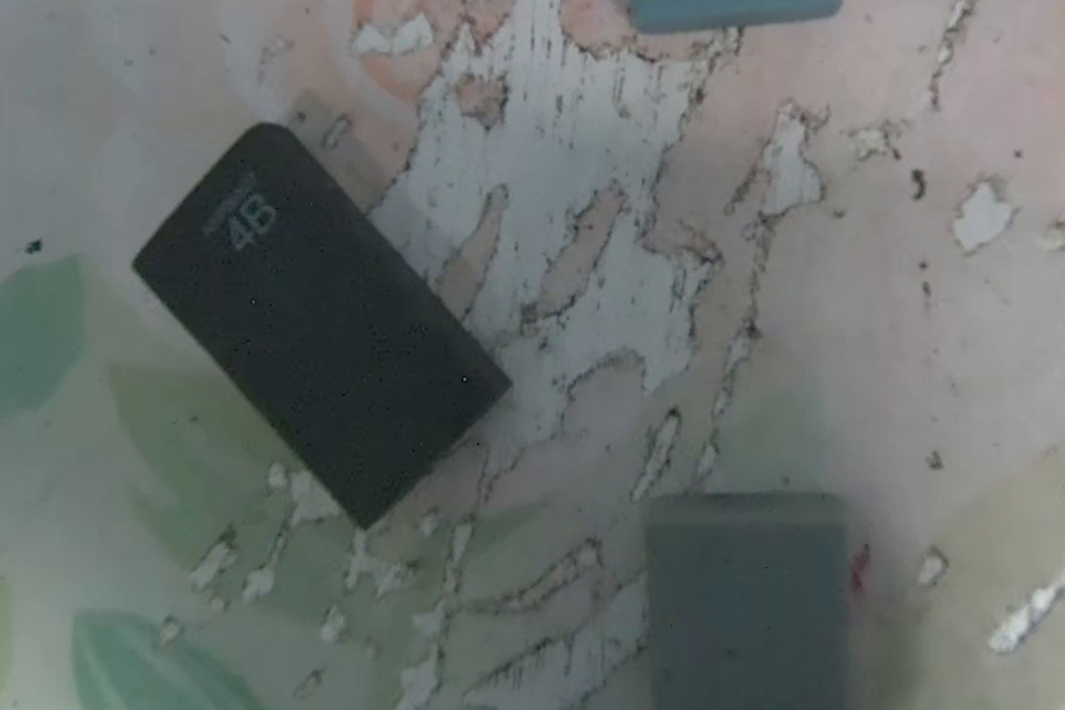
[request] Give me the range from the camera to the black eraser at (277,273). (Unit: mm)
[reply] 107 mm
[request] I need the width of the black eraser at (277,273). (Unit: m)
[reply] 0.025 m
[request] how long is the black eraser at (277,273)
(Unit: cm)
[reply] 4.3 cm
